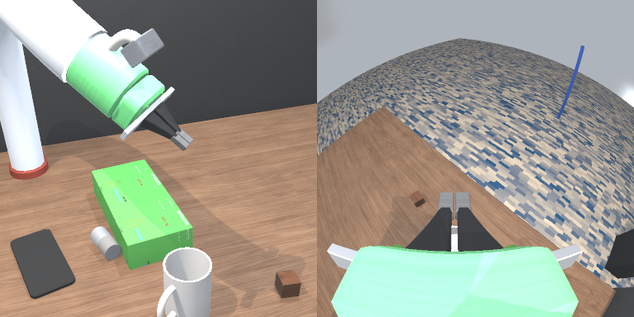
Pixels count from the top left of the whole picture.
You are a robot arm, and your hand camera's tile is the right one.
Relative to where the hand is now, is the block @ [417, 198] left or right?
Left, no doubt.
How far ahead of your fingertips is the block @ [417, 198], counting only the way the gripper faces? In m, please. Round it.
The block @ [417, 198] is 0.25 m ahead.
